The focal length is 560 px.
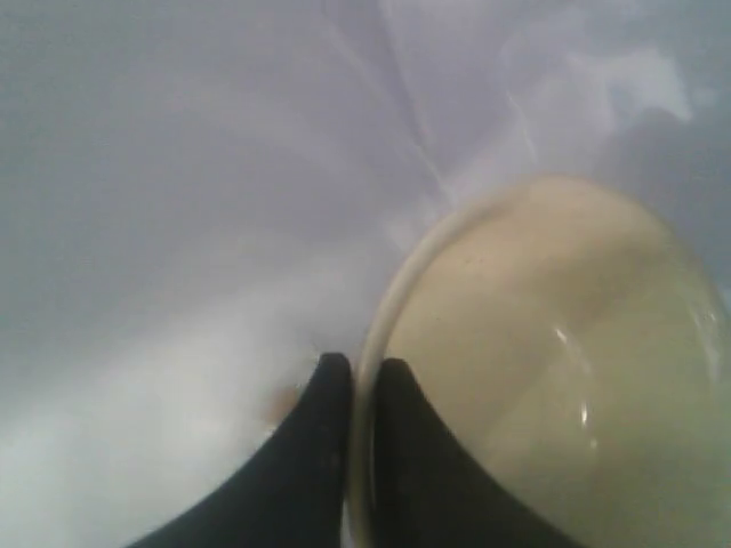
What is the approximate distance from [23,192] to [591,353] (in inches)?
6.88

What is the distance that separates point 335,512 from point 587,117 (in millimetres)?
244

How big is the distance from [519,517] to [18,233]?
0.542 feet

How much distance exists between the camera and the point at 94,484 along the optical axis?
0.166 meters

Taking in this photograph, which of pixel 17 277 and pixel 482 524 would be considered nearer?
pixel 482 524

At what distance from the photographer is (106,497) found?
16.8cm

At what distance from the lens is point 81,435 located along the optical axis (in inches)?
6.60

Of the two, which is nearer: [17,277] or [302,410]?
[302,410]

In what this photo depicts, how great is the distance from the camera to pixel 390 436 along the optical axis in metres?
0.086

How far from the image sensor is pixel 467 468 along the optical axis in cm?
7.8

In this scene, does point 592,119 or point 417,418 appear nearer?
point 417,418

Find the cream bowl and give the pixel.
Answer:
(560, 343)

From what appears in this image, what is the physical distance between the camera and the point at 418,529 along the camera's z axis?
0.062m

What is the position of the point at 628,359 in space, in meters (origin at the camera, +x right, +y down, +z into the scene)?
(0.072, 0.029, 0.154)

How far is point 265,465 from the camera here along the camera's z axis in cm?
7.6

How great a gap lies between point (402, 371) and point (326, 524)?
0.049 metres

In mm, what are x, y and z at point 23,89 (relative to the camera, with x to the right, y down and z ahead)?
(-111, -53, 185)

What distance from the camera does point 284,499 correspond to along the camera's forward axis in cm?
6.7
